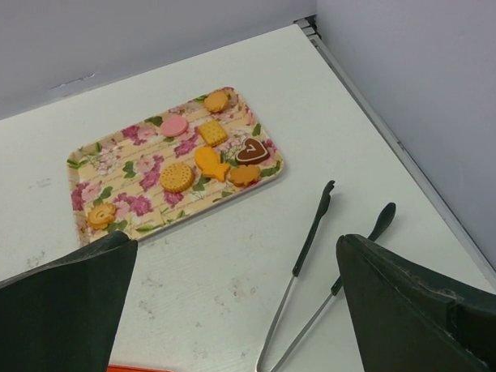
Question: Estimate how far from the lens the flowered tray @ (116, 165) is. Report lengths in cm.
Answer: approx. 54.9 cm

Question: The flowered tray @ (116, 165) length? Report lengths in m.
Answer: approx. 0.300 m

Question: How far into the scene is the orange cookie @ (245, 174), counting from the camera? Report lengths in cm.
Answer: approx. 47.9 cm

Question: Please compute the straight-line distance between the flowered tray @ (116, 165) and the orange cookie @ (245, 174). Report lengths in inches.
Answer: approx. 8.4 in

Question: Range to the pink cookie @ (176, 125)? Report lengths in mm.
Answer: approx. 572 mm

